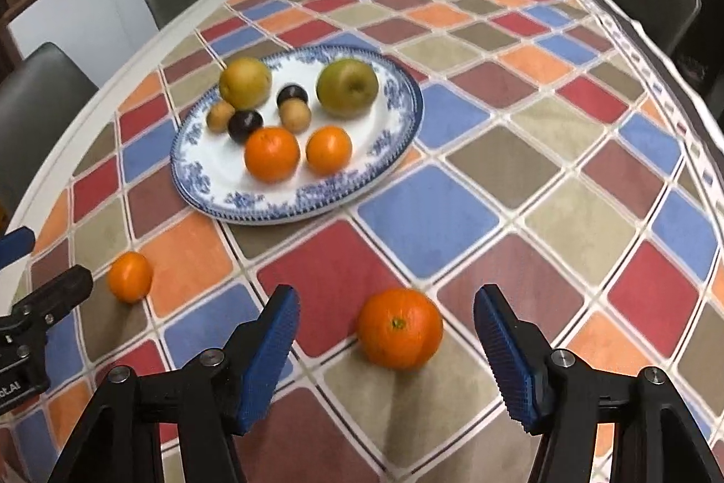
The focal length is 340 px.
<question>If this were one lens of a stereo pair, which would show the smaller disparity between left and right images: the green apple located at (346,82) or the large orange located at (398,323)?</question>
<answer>the green apple</answer>
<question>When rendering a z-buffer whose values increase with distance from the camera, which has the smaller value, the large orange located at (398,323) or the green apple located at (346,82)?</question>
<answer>the large orange</answer>
